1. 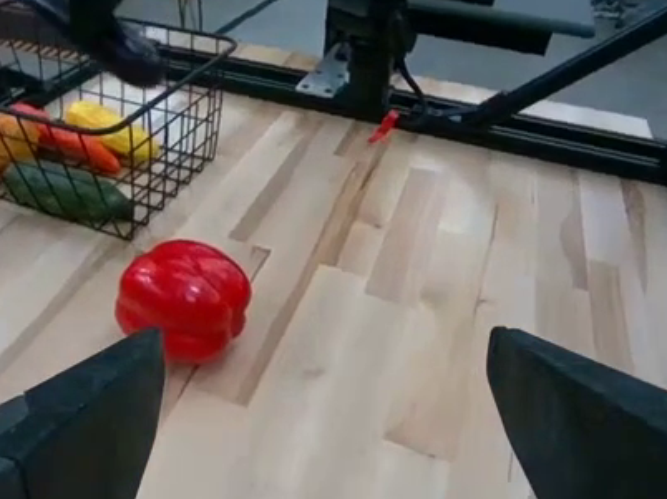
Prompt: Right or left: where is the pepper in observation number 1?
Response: left

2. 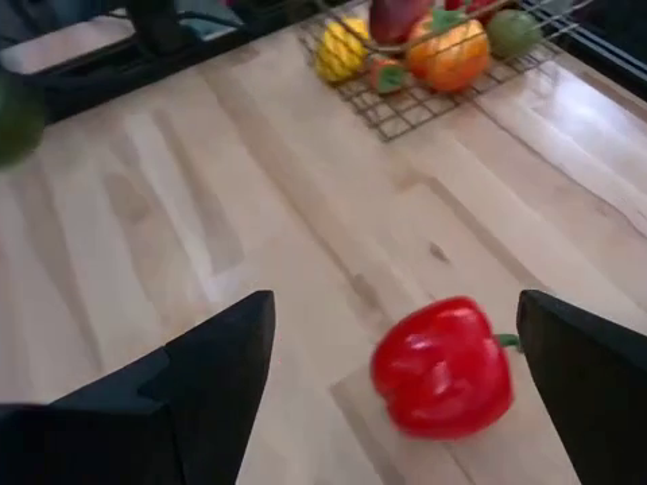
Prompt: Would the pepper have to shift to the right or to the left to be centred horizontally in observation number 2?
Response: left

